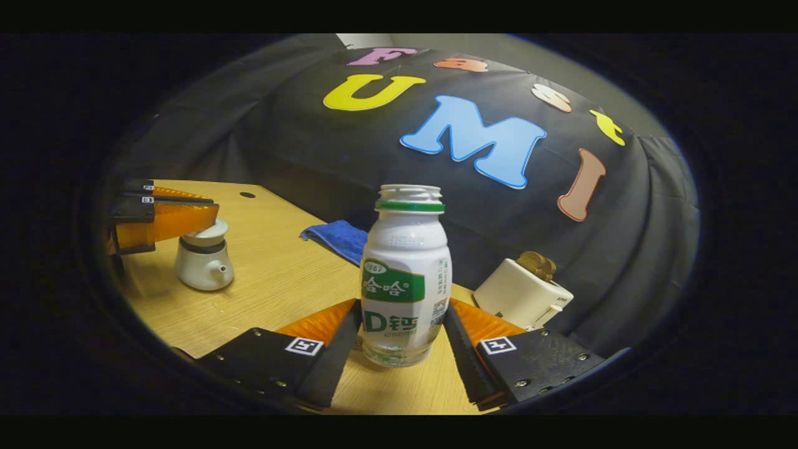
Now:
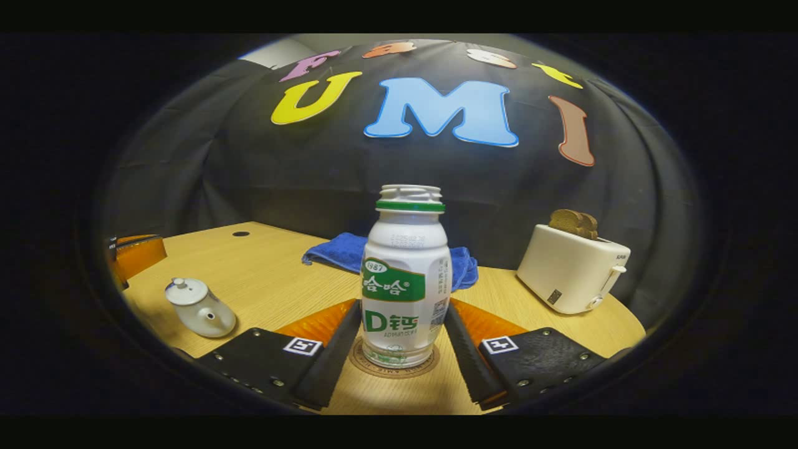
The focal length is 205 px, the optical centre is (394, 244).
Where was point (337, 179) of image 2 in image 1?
[356, 172]
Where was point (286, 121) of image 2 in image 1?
[336, 106]
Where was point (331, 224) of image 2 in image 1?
[332, 209]
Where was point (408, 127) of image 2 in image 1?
[439, 146]
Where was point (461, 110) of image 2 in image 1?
[492, 144]
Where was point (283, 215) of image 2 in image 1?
[293, 188]
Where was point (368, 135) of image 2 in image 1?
[402, 142]
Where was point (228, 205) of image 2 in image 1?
[243, 164]
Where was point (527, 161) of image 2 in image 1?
[524, 204]
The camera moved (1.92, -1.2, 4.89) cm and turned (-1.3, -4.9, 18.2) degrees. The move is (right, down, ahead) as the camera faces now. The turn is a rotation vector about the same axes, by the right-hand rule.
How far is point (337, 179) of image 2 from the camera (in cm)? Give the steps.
Same point in image 1: (356, 172)
Lens distortion: too large to triangulate
Depth ≈ 52.2 cm
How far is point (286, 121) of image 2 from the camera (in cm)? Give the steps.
Same point in image 1: (336, 106)
Lens distortion: too large to triangulate
Depth ≈ 49.8 cm
